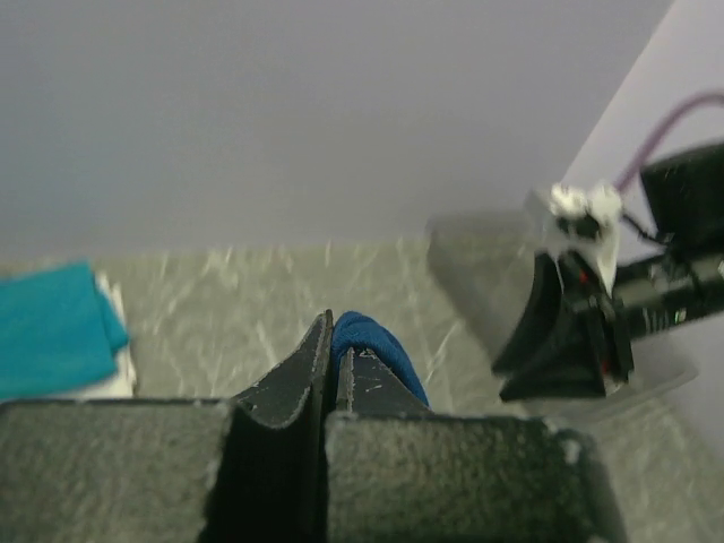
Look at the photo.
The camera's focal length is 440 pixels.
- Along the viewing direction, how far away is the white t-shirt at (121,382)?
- around 20.6 in
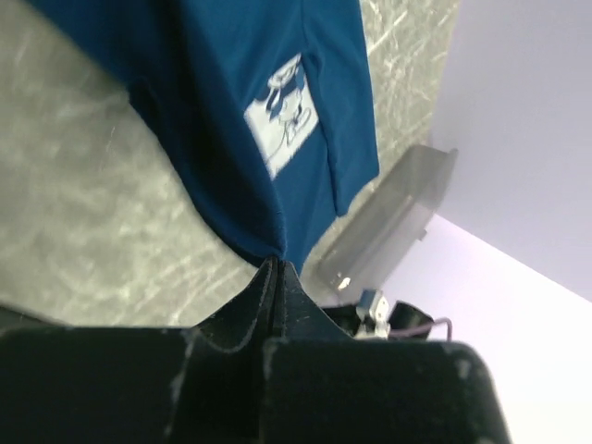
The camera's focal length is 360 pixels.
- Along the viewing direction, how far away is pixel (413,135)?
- around 30.5 in
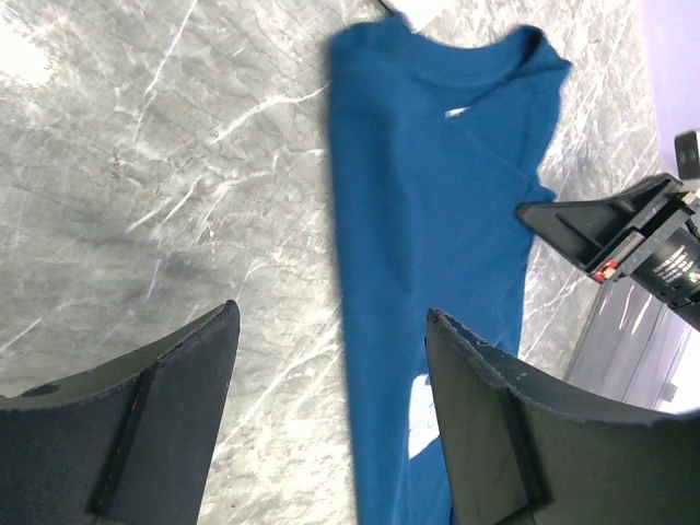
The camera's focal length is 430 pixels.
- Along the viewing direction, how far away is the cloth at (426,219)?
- around 12.3 in
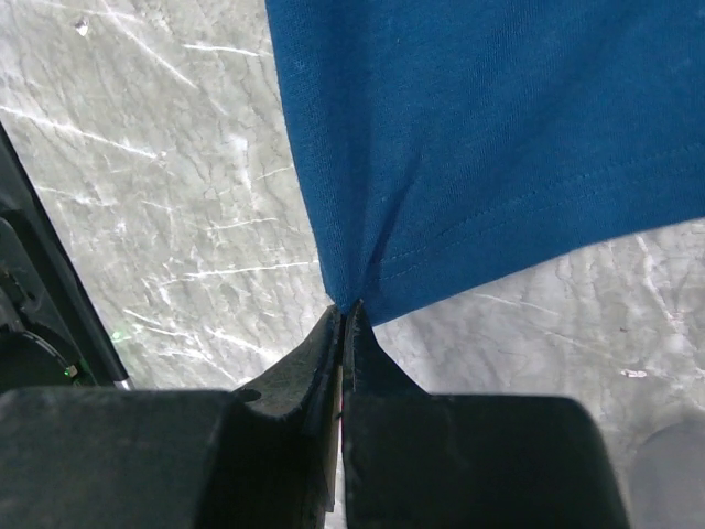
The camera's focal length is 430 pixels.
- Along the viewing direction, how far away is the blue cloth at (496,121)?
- around 5.7 in
